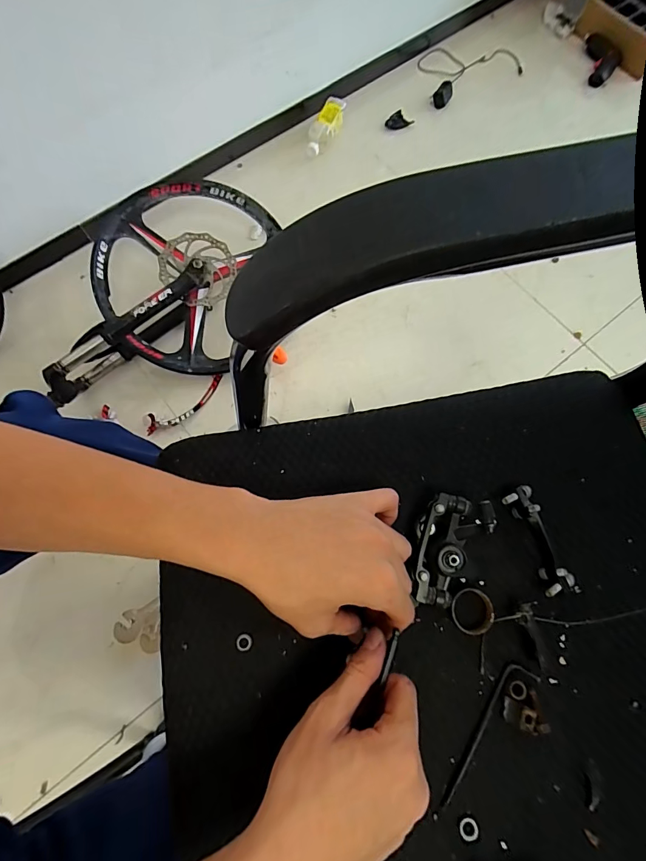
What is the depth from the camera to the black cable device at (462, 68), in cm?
118.5
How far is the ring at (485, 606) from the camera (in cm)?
31.1
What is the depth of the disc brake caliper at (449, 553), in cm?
30.8
